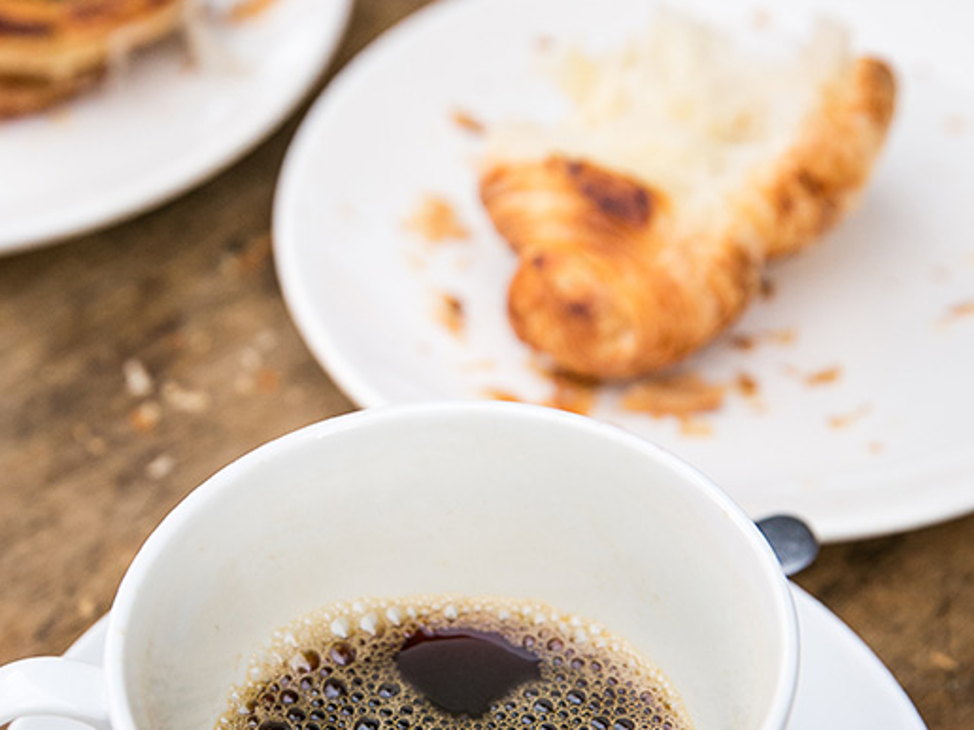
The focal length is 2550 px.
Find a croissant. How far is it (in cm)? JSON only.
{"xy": [680, 197], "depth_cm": 50.7}
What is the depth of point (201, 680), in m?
0.386
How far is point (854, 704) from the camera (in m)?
0.402
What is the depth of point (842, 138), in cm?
51.0
